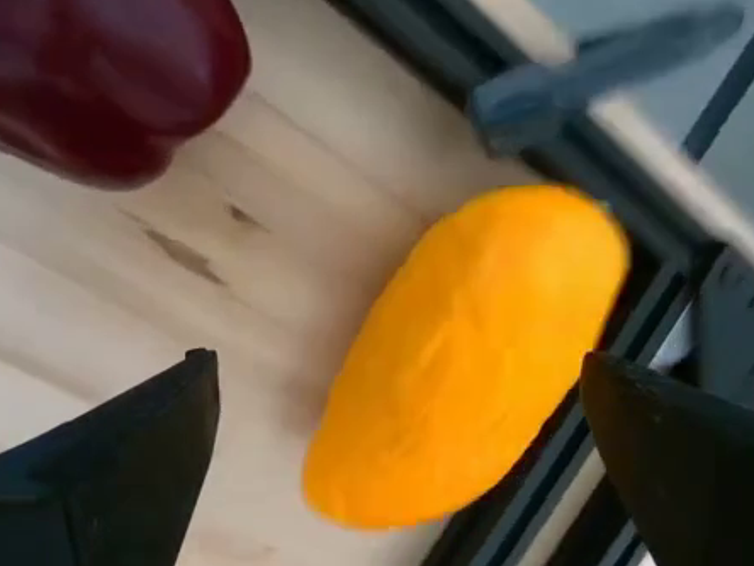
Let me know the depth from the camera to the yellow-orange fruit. around 142 mm
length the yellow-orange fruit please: around 112 mm
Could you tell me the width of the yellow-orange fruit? around 59 mm
